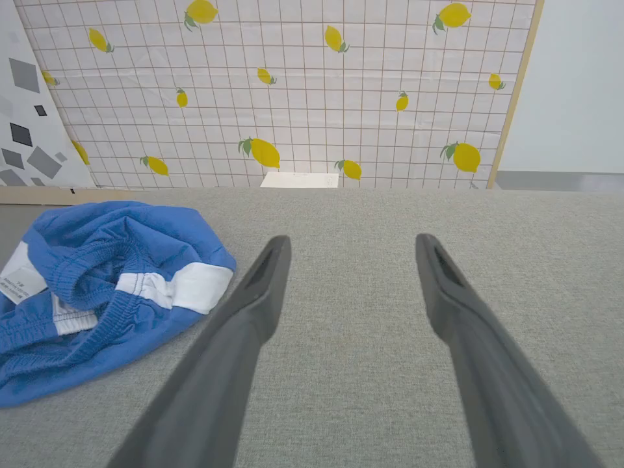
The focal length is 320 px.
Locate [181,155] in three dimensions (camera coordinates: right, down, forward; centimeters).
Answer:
(-39.0, -24.0, 97.5)

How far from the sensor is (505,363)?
60mm

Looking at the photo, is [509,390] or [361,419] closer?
[509,390]

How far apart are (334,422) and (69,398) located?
0.179 metres

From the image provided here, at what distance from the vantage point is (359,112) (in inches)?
32.76

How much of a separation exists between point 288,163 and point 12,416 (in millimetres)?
816

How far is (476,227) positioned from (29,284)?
0.414 meters

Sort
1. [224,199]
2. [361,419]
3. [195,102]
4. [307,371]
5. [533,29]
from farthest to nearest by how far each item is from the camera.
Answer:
1. [195,102]
2. [533,29]
3. [224,199]
4. [307,371]
5. [361,419]

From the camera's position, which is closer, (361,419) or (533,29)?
(361,419)

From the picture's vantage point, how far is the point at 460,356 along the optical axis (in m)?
0.070

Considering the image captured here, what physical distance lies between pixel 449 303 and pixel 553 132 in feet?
3.955

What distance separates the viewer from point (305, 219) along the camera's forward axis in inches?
14.67

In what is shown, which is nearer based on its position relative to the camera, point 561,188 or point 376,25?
point 376,25

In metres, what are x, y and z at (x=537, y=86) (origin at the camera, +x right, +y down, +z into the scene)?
(0.682, -0.450, 0.871)

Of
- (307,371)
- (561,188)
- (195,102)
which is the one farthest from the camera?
(561,188)

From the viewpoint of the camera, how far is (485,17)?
2.184 ft

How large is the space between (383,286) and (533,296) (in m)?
0.129

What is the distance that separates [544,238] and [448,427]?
0.785ft

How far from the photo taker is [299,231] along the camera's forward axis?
351 millimetres

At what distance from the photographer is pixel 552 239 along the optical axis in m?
0.313

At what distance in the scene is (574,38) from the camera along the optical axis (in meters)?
0.783

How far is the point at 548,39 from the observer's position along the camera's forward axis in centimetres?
79.4

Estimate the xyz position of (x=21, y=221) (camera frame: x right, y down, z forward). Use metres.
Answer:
(-0.957, -0.040, 1.090)
